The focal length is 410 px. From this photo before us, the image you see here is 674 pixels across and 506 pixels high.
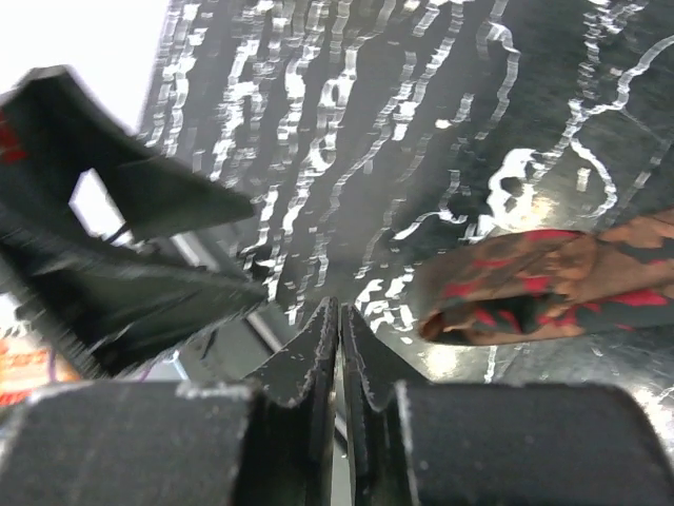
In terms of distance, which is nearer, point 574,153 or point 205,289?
point 205,289

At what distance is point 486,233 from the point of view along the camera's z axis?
0.787ft

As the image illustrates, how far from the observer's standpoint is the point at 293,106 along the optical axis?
0.360 m

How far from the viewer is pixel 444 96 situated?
25.9 cm

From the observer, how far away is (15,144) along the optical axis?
6.58 inches

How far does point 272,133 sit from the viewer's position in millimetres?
379

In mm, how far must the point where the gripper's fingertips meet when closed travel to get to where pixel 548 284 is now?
81

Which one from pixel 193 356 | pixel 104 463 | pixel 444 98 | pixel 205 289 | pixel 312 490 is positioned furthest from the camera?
pixel 193 356

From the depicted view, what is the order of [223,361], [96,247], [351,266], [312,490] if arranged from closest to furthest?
[312,490]
[96,247]
[351,266]
[223,361]

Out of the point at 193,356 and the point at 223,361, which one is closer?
the point at 223,361

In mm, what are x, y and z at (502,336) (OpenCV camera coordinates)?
(89, 43, 225)

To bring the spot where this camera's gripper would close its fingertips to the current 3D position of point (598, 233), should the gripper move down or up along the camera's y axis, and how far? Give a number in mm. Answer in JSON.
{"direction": "up", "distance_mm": 30}

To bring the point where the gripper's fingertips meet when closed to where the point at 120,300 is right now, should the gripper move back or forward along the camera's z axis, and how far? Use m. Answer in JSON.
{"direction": "forward", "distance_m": 0.021}

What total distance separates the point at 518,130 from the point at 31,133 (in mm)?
241

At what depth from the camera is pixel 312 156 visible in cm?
34.2

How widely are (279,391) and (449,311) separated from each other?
154 millimetres

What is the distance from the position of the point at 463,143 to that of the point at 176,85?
1.352 feet

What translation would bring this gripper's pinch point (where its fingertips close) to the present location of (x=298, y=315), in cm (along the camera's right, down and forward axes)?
(-3.4, 3.0, 20.1)

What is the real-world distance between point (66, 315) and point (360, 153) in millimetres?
215

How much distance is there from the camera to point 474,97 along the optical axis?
0.806ft

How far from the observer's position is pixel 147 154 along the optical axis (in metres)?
0.222

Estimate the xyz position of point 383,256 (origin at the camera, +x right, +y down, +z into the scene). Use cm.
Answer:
(3.0, -0.1, 29.0)

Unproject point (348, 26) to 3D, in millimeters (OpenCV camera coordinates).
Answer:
(5, -178, 317)

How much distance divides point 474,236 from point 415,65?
12.3 centimetres

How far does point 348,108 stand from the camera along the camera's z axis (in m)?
0.315

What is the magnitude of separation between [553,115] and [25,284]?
0.813ft

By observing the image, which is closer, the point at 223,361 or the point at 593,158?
the point at 593,158
